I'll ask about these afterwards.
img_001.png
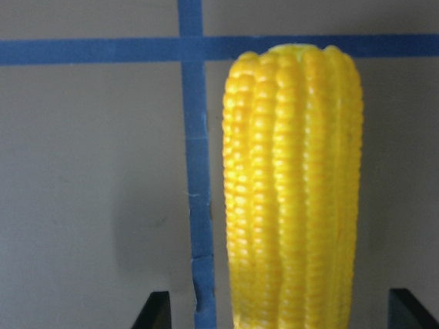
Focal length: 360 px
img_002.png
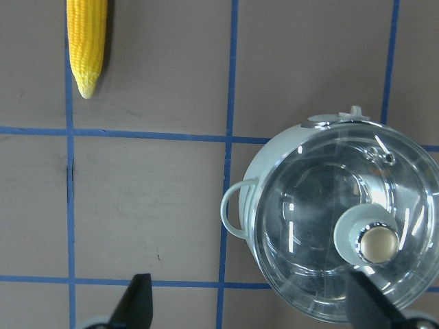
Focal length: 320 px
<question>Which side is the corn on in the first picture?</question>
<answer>right</answer>
